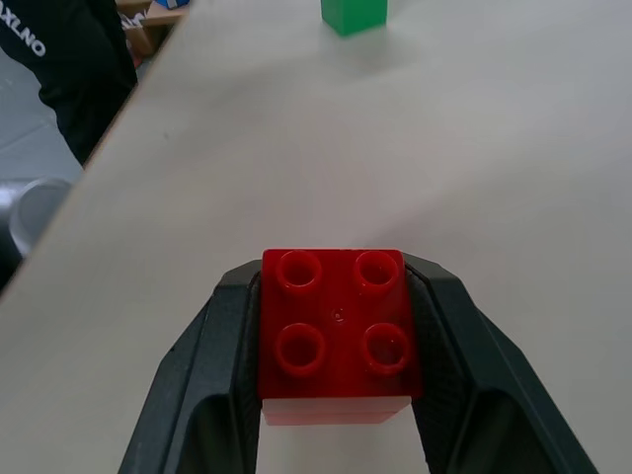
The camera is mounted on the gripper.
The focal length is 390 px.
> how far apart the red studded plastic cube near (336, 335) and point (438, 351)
2.0 cm
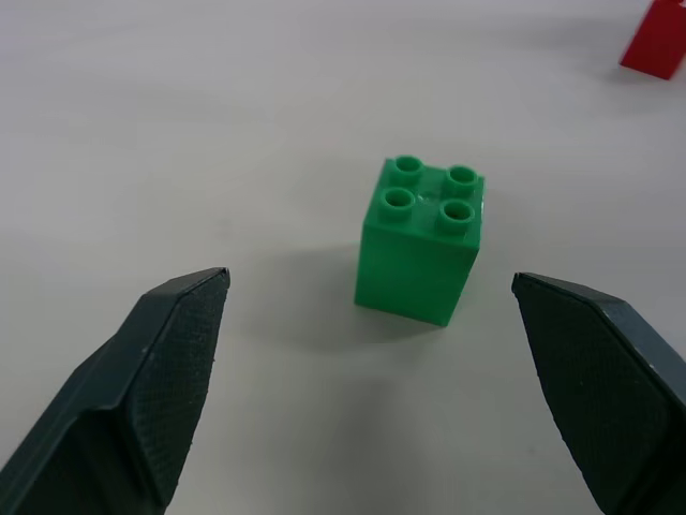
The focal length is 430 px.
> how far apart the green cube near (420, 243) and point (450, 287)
1.7 cm
